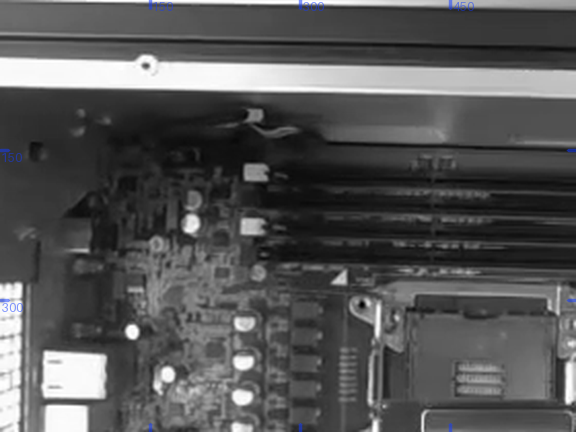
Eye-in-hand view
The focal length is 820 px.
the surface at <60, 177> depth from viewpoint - 27.4 cm.
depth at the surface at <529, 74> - 16.8 cm.
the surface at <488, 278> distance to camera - 31.1 cm.
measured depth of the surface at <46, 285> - 31.8 cm.
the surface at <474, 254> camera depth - 31.2 cm.
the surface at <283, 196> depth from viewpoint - 32.2 cm.
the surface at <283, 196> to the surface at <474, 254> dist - 7.8 cm.
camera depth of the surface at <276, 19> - 17.8 cm.
